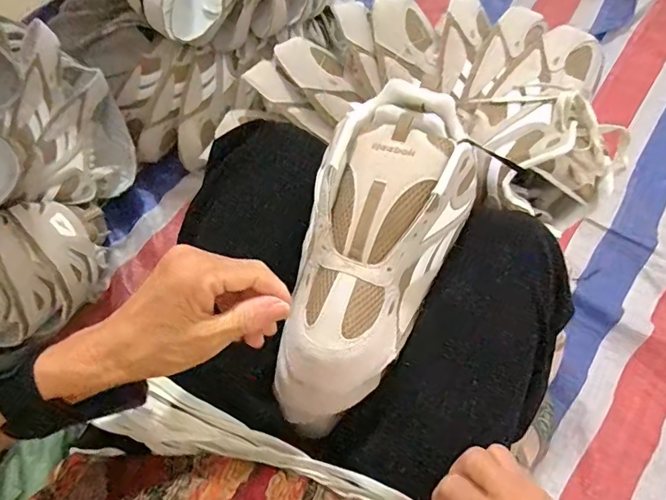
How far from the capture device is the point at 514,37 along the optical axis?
1.734 ft

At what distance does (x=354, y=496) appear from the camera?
0.34 m

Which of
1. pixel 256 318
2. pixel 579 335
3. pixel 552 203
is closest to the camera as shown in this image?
pixel 256 318

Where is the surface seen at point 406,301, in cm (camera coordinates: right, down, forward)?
(5.8, 4.1, 37.5)

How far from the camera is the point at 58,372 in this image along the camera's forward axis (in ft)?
0.82

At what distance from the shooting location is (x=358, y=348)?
0.34 meters

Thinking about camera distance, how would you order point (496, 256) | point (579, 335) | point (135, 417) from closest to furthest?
point (135, 417), point (496, 256), point (579, 335)

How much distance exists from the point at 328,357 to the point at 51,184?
51.9cm

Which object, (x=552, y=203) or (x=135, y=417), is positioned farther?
(x=552, y=203)

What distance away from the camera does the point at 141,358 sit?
0.26 metres

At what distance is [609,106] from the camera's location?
2.827 feet

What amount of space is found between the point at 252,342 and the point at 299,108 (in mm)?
315

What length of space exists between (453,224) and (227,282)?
19.9 centimetres

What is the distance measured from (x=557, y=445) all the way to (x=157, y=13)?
0.81 metres

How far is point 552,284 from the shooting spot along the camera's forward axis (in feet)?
1.57

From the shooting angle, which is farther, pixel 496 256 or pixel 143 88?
pixel 143 88

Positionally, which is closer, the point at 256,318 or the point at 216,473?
the point at 256,318

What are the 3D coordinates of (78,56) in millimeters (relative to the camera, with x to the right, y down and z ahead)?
(-446, -337, 809)

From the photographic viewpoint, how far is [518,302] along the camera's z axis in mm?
497

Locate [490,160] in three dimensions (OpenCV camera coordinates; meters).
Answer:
(0.156, -0.089, 0.473)

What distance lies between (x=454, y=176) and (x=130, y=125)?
61.4 centimetres

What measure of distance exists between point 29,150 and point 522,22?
2.110 ft

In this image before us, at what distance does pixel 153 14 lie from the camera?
63.6 centimetres
